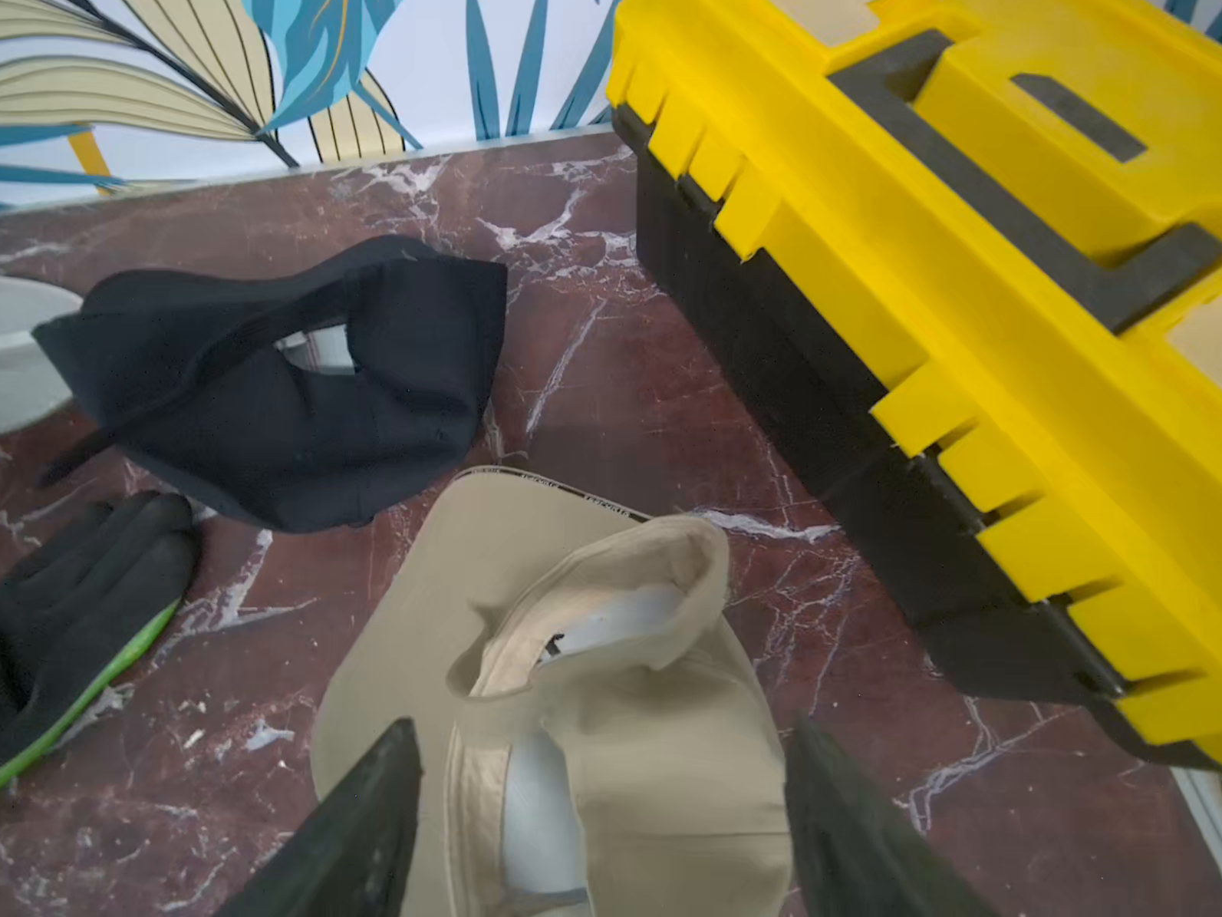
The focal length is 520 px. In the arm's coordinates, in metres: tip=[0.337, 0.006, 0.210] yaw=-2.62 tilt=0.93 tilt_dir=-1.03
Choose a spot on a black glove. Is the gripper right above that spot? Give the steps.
Black glove: pixel (77, 611)
Where the gripper would land: (609, 736)
Gap right in the picture ≈ -0.291 m
Gap up in the picture ≈ 0.053 m
Picture right, in the arm's axes = (cos(yaw), sin(yaw)) = (cos(-2.62), sin(-2.62)) = (-0.867, -0.498)
Picture up, in the arm's axes = (-sin(yaw), cos(yaw)) = (0.498, -0.867)
Move = gap right × picture right + gap up × picture up = -0.291 × (-0.867, -0.498) + 0.053 × (0.498, -0.867) = (0.279, 0.099) m
New position = tip + move = (0.337, 0.006) + (0.279, 0.099) = (0.616, 0.105) m
Length of the move = √(0.279² + 0.099²) = 0.296 m
Lined up (within 0.02 m)? 0.296 ≥ 0.02, so no
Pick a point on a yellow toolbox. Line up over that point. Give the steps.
Yellow toolbox: pixel (993, 218)
Where the gripper would land: (609, 736)
Gap right in the picture ≈ 0.124 m
Gap up in the picture ≈ 0.140 m
Picture right, in the arm's axes = (cos(yaw), sin(yaw)) = (cos(-2.62), sin(-2.62)) = (-0.867, -0.498)
Picture up, in the arm's axes = (-sin(yaw), cos(yaw)) = (0.498, -0.867)
Move = gap right × picture right + gap up × picture up = 0.124 × (-0.867, -0.498) + 0.140 × (0.498, -0.867) = (-0.038, -0.183) m
New position = tip + move = (0.337, 0.006) + (-0.038, -0.183) = (0.299, -0.177) m
Length of the move = √((-0.038)² + (-0.183)²) = 0.187 m
Lined up to begin with (within 0.02 m)? 0.187 ≥ 0.02, so no
